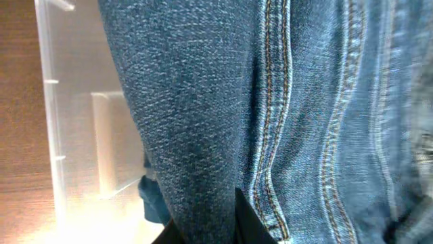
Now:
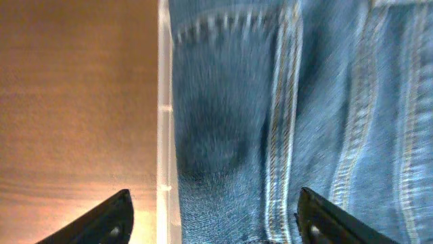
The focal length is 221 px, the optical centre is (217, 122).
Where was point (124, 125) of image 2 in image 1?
hidden
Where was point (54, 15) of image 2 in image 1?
out of view
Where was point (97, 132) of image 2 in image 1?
[23, 121]
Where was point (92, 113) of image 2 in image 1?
[16, 102]
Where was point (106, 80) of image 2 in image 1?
[28, 66]
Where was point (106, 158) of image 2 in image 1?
[36, 147]
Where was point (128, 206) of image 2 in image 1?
on the gripper
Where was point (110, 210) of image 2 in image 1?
on the gripper
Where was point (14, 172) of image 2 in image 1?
out of view
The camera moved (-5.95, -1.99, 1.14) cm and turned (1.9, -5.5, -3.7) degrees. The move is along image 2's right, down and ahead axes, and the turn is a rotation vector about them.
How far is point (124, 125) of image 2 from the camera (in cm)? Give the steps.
In image 1: hidden, so can't triangulate
Depth ≈ 28.2 cm
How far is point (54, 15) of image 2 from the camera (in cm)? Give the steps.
In image 1: out of view, so can't triangulate
Depth ≈ 28.3 cm
